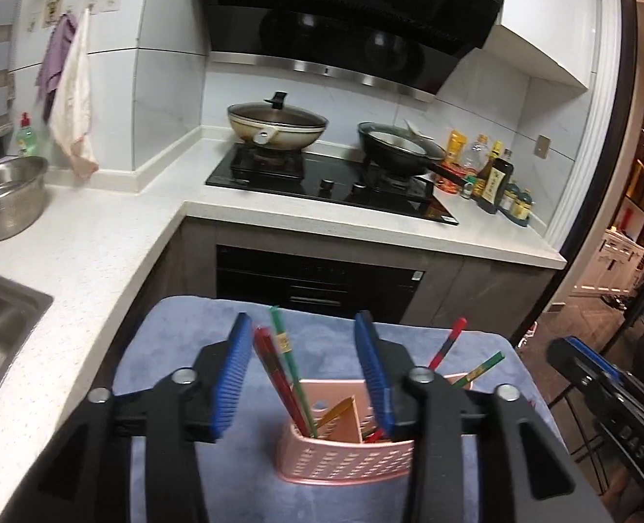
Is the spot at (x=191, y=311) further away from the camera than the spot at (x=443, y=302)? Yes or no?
no

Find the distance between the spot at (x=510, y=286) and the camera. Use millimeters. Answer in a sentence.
The spot at (x=510, y=286) appears at a camera distance of 931 mm.

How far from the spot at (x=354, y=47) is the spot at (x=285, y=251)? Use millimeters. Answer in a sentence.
A straight line from the spot at (x=285, y=251) to the spot at (x=354, y=47) would be 744 mm long.

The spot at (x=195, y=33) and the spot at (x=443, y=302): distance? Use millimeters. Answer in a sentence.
The distance separating the spot at (x=195, y=33) and the spot at (x=443, y=302) is roughly 1220 mm.

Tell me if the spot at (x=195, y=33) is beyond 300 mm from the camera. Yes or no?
yes

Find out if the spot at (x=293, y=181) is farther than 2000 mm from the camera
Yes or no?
no

